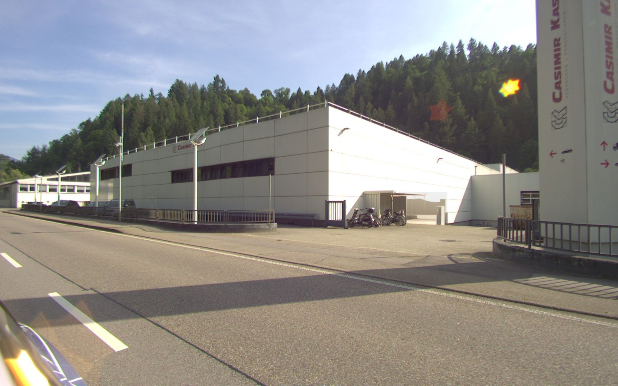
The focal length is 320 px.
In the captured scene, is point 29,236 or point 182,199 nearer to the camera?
point 29,236

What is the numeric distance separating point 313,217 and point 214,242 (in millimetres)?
9712

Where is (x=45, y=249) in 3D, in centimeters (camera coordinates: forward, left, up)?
(955, 769, -168)

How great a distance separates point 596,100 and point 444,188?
30.9 metres

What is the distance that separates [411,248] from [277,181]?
45.4 feet

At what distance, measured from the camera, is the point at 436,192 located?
3350cm

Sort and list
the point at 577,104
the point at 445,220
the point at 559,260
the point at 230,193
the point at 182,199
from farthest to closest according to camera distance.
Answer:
the point at 445,220 > the point at 182,199 > the point at 230,193 > the point at 577,104 > the point at 559,260

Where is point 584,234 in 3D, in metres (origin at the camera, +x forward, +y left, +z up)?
(6.30, -5.49, -0.81)

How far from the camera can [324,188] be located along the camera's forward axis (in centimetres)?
1947

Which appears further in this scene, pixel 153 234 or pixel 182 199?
pixel 182 199

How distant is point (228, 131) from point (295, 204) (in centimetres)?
896

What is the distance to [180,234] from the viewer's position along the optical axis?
13.1 meters

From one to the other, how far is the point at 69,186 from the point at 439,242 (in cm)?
6498

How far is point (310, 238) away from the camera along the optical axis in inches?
477

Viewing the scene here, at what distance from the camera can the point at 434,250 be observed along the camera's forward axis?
894 cm

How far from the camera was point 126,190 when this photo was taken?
1532 inches

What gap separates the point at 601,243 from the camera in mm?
6213

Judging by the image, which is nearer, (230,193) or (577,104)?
(577,104)

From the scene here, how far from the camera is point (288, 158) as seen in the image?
70.5 ft

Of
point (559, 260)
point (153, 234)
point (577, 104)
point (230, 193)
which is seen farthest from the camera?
point (230, 193)

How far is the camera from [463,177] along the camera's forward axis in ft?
136

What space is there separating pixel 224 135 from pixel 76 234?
14.1m

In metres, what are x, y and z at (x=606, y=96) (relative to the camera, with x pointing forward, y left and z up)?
(6.28, -5.92, 1.81)
